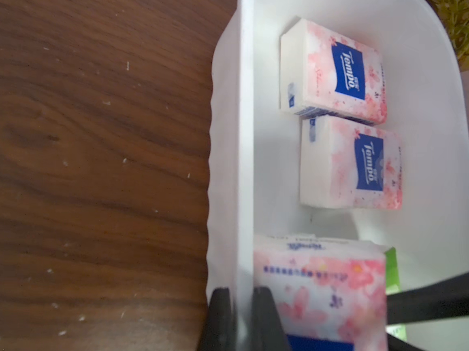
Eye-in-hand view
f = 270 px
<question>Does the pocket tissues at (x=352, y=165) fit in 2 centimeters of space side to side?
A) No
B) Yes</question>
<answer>A</answer>
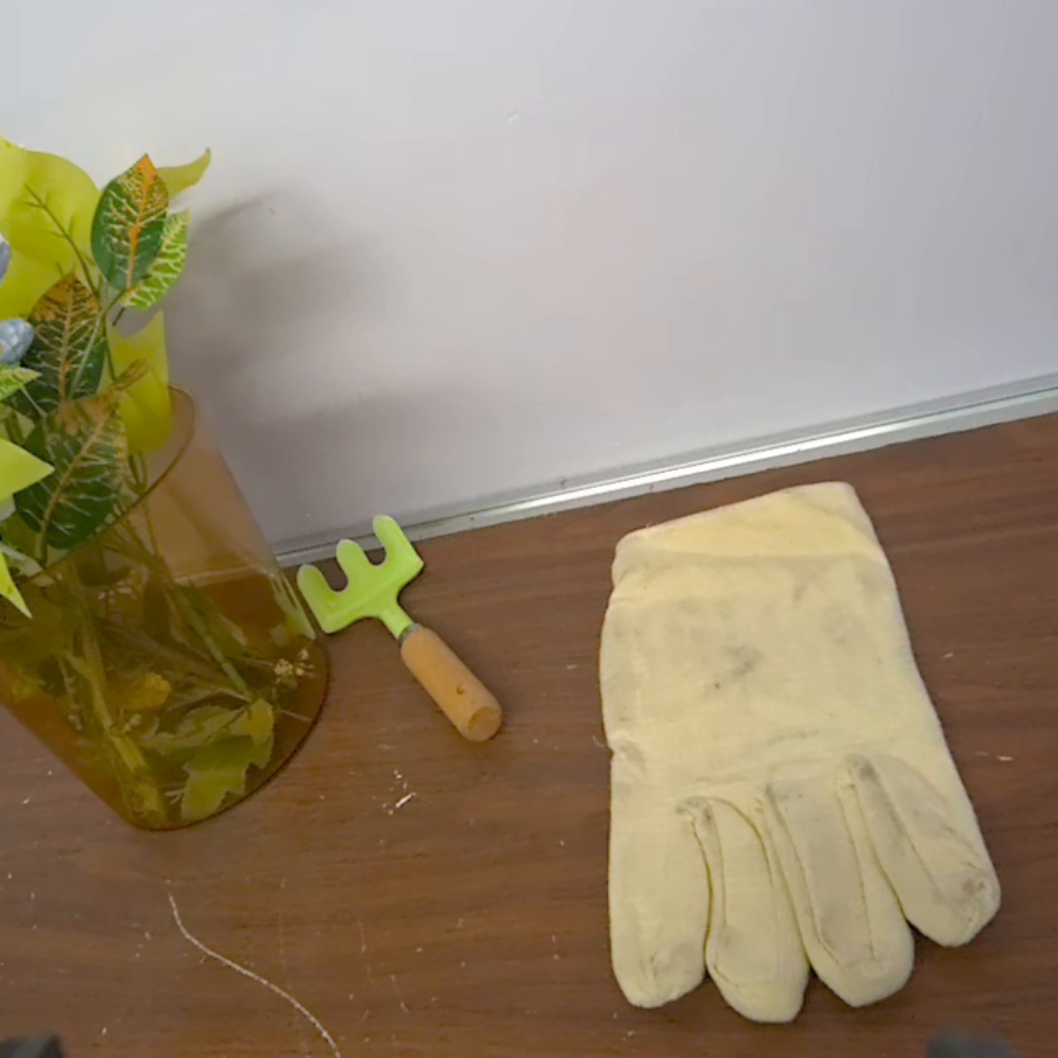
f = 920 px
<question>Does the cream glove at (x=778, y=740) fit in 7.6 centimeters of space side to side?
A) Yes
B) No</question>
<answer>B</answer>
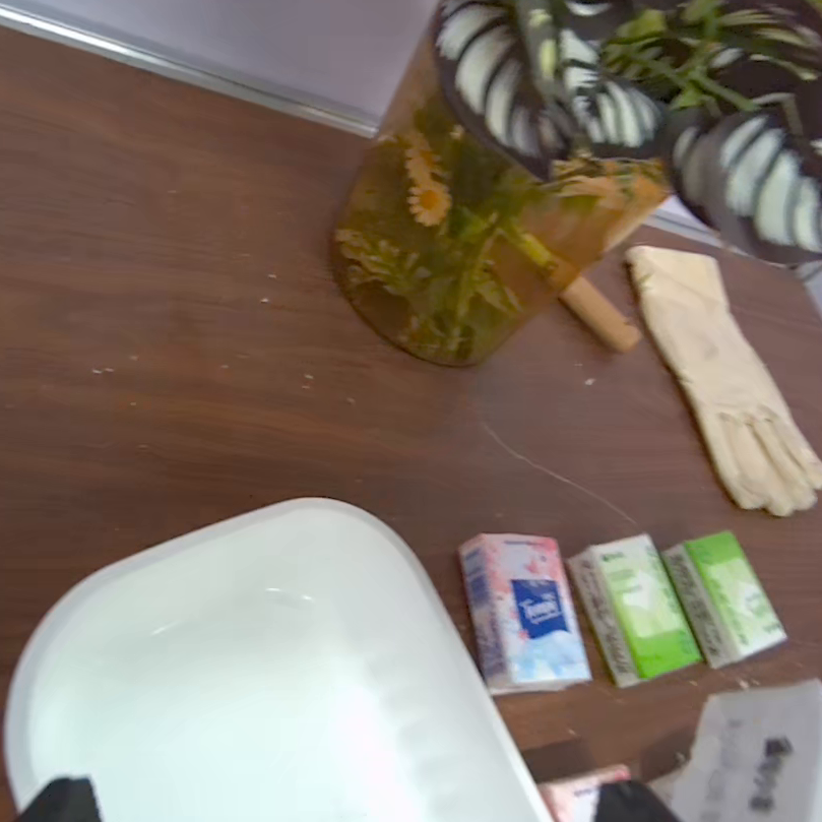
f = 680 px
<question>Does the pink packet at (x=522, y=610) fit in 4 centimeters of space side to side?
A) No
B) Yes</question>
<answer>A</answer>
